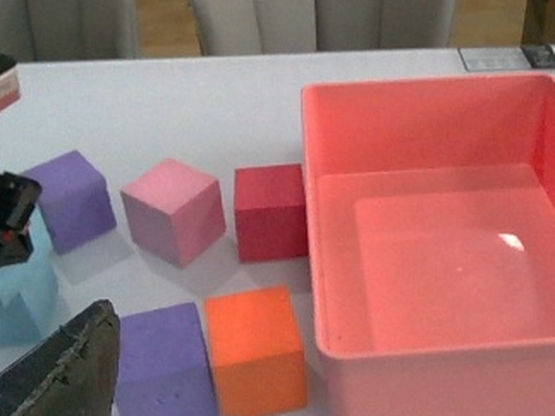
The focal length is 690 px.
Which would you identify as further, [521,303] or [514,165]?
[514,165]

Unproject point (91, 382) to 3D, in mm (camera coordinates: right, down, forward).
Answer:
(-24, 23, 94)

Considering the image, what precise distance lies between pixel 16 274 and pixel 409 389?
28.5 centimetres

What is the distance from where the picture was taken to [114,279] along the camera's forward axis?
60.2 centimetres

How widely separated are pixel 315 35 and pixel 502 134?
0.572 m

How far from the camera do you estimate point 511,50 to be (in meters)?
0.890

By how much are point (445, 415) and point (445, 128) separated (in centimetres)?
30.9

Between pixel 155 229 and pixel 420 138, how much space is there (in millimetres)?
265

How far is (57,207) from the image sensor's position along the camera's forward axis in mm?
603

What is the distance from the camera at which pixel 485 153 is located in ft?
2.204

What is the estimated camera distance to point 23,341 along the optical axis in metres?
0.540

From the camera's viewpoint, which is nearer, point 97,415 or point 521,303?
point 97,415

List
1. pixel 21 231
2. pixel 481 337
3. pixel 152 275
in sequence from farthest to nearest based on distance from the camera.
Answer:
pixel 152 275
pixel 481 337
pixel 21 231

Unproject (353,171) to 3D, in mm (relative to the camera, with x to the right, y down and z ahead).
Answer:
(77, -38, 687)

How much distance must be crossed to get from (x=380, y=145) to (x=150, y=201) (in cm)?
23.0

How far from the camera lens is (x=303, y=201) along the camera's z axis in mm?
561

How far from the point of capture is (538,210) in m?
0.629

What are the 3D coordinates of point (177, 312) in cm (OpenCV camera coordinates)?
(-6.6, 7.0, 47.8)

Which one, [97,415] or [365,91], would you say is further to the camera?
[365,91]

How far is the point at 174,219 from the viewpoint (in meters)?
0.572

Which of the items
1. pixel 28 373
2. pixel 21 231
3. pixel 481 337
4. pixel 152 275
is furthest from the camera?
pixel 152 275

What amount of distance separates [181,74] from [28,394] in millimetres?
857

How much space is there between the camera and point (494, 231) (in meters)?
0.612
